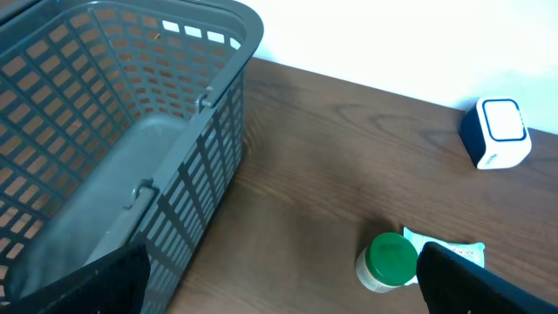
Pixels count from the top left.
Operator: Depth reading at the surface at [21, 237] (centimeters)?
Robot: around 40.6 cm
Operator: Out of the surface at [268, 285] and the surface at [315, 175], which one is the farther away?
Robot: the surface at [315, 175]
Operator: What distance is the surface at [272, 166] from the camera at (centimeters)?
Robot: around 54.8 cm
Operator: Compute the depth of the surface at [523, 23] in camera coordinates. Report lengths in centimeters.
Robot: around 46.9 cm
Operator: Work out whether the surface at [423, 282] or the surface at [303, 14] is the more distant one.
Robot: the surface at [303, 14]
Operator: what is distance between the surface at [523, 23] and the surface at [423, 282]
Report lengths in centimeters.
Robot: around 58.2 cm
Operator: Give the 3D distance separating the surface at [268, 285] and the surface at [315, 175]. Report lengths in centimeters.
Robot: around 21.0 cm
